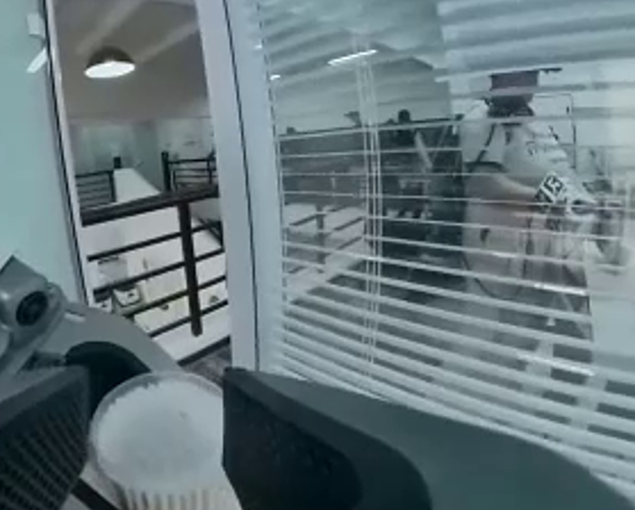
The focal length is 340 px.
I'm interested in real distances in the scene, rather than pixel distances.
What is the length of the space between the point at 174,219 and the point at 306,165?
5.415ft

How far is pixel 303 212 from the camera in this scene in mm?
466

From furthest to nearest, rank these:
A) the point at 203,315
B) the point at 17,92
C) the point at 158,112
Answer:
the point at 158,112, the point at 203,315, the point at 17,92

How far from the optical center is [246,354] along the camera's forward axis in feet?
1.769

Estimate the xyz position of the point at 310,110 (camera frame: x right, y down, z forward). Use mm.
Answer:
(0, -172, 409)

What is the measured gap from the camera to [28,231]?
0.903 meters

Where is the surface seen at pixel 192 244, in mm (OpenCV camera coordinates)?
(-703, -50, 1908)

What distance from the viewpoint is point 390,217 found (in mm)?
406

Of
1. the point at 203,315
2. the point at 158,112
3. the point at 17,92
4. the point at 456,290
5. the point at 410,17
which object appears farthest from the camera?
the point at 158,112

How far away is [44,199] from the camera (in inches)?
36.68

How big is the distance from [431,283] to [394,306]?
0.174ft

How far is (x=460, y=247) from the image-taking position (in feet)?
1.230

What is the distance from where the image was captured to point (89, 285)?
1.147m

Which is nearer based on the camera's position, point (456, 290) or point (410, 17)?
point (410, 17)

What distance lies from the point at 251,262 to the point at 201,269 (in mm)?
1667

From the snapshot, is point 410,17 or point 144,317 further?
point 144,317

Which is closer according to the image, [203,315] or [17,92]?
[17,92]

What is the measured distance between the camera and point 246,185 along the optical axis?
1.495 feet

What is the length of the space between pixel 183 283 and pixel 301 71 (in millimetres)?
1806

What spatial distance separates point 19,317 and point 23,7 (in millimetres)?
1360

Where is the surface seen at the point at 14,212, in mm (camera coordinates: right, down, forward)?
(-1003, -122, 850)

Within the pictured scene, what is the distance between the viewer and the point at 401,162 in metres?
0.380

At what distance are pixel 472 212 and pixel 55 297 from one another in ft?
1.183
